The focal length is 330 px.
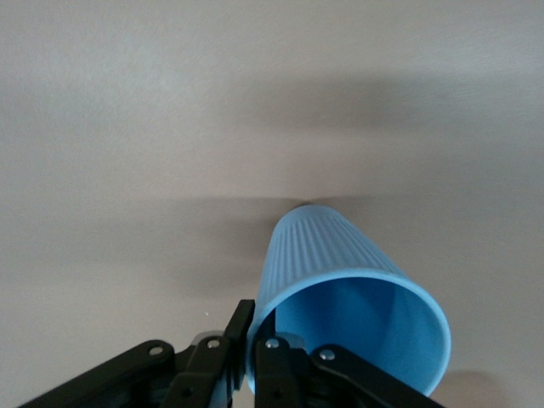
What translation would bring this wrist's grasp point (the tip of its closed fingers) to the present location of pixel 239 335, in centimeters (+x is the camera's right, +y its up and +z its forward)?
(-0.3, 1.3, -3.7)

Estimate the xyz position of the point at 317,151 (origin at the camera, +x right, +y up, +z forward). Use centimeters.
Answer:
(2.9, 3.8, 22.5)

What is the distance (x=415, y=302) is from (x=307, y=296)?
0.309 ft

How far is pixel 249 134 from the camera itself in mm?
221

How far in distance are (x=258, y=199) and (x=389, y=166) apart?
9.5cm

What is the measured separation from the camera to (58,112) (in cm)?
21.4

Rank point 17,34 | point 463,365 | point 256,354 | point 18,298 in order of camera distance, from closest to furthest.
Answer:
point 256,354 → point 17,34 → point 18,298 → point 463,365

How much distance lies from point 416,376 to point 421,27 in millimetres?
195

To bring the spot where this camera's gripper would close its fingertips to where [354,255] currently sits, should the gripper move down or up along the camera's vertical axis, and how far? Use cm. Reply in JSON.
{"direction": "up", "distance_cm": 4.3}

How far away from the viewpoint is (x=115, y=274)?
25.5 cm

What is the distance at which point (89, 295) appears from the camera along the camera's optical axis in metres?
0.261

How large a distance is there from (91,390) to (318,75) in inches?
7.71

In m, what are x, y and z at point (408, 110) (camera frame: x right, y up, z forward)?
(0.088, 0.065, 0.217)

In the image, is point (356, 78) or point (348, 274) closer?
point (348, 274)

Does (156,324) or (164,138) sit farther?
(156,324)

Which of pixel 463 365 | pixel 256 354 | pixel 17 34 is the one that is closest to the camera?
pixel 256 354

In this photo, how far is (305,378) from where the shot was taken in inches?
4.24

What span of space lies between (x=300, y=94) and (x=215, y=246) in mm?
124

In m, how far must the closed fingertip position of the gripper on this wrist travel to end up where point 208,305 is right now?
0.111

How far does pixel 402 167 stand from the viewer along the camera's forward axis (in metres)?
0.229

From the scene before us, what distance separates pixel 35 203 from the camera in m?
0.234

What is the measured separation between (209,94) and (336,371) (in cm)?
17.7

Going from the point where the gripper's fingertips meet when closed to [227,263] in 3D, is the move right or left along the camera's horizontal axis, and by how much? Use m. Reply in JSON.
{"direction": "left", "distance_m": 0.026}

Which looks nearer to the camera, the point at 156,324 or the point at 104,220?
the point at 104,220

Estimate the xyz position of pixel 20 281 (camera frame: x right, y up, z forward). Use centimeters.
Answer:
(-19.9, -5.8, 25.6)

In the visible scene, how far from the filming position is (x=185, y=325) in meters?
0.272

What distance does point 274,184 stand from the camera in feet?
0.763
